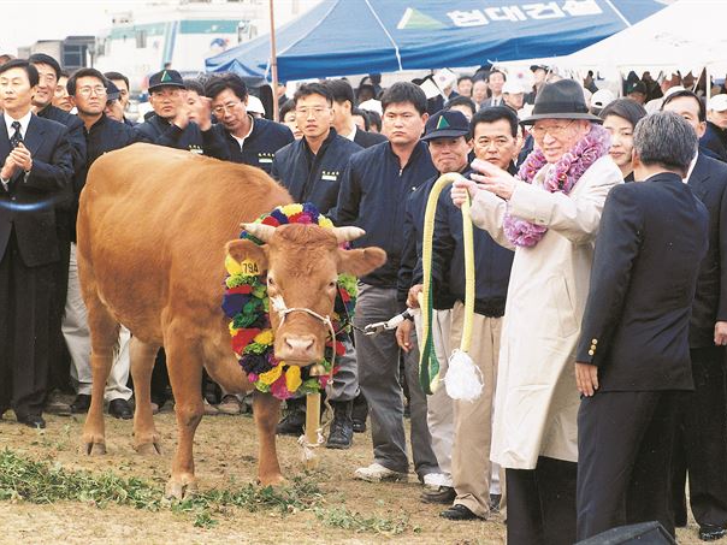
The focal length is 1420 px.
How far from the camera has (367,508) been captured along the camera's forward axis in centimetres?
820

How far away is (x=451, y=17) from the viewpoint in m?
23.0

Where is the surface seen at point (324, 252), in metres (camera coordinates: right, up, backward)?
(-0.22, 0.11, -7.82)

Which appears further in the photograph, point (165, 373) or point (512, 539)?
point (165, 373)

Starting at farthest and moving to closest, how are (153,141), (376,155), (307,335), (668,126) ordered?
1. (153,141)
2. (376,155)
3. (307,335)
4. (668,126)

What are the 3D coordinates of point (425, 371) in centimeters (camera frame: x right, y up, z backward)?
(31, -50, -712)

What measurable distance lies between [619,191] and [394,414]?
349cm

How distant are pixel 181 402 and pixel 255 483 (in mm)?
684

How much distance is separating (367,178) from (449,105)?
15.5 feet

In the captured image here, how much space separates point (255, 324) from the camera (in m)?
7.98

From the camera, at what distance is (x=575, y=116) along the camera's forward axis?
6.43 m

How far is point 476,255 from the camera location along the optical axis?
7.82 meters

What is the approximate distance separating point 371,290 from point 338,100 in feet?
10.3

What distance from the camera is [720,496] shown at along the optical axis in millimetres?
7701

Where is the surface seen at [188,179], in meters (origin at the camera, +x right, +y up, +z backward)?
(-1.13, 0.60, -9.17)

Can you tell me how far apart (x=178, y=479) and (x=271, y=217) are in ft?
5.43

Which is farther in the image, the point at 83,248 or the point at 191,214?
the point at 83,248

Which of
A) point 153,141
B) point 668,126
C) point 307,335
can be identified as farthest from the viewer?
point 153,141

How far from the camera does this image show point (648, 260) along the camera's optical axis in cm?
609

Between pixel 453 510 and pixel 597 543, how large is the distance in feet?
11.9

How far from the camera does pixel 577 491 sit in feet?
20.8

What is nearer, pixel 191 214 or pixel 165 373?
pixel 191 214

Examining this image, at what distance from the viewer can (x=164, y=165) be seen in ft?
32.1
